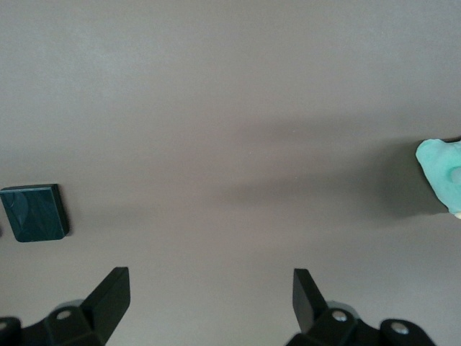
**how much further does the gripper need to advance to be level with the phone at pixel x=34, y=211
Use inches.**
Estimated 9 inches.

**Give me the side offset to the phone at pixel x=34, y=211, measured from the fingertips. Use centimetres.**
That's 27 centimetres left.

